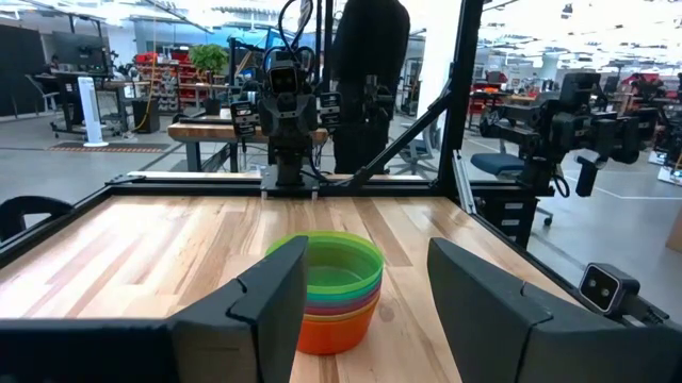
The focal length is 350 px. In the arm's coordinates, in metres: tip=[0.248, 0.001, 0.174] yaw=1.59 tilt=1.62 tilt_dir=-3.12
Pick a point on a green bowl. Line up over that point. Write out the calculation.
Green bowl: at (340, 262)
Where the gripper would land: below the picture
Offset right in the picture ~ -0.009 m
Offset up in the picture ~ 0.232 m
Picture right, in the arm's axes = (cos(yaw), sin(yaw)) = (cos(1.59), sin(1.59)) = (-0.019, 1.000)
Picture up, in the arm's axes = (-sin(yaw), cos(yaw)) = (-1.000, -0.019)
Move = offset right * picture right + offset up * picture up = -0.009 * (-0.019, 1.000) + 0.232 * (-1.000, -0.019) = (-0.232, -0.013) m
Goal = tip + move = (0.248, 0.001) + (-0.232, -0.013) = (0.016, -0.012) m
Length of the move = sqrt((-0.232)**2 + (-0.013)**2) = 0.232 m
Lined up before moving (within 0.02 m)? 0.232 >= 0.02, so no
